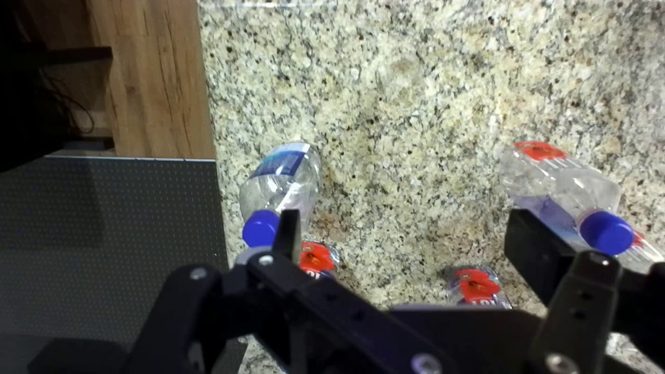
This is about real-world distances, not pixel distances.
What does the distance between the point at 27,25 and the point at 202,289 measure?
1633mm

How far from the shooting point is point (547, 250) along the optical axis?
0.130 metres

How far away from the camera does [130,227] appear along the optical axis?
5.083 ft

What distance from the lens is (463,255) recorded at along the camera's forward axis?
50.7 cm

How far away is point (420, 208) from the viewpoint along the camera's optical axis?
1.596 ft

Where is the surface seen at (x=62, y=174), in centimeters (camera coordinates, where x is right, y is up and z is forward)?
(-106.2, 5.1, 148.4)

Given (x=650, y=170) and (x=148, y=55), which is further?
(x=148, y=55)

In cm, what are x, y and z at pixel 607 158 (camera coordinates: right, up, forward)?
(31.6, 3.5, 44.3)

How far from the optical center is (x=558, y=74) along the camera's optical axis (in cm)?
41.2

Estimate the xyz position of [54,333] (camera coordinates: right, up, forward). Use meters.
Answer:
(-1.330, -0.691, 1.811)

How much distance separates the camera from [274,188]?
0.351 m

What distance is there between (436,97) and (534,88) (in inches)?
4.17

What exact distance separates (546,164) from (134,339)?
1968 millimetres

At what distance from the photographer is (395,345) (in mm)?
73

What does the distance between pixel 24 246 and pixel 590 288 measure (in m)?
2.083

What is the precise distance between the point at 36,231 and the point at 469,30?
1.864 metres

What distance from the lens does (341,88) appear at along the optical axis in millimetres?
436

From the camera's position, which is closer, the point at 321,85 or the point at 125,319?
the point at 321,85

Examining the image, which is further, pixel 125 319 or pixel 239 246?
pixel 125 319

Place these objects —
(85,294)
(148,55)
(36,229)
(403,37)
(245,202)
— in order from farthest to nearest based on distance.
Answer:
(85,294)
(36,229)
(148,55)
(403,37)
(245,202)

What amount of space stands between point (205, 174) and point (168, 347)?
142.7 cm

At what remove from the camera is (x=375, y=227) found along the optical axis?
502 millimetres

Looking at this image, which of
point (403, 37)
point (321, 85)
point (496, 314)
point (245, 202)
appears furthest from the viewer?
point (321, 85)
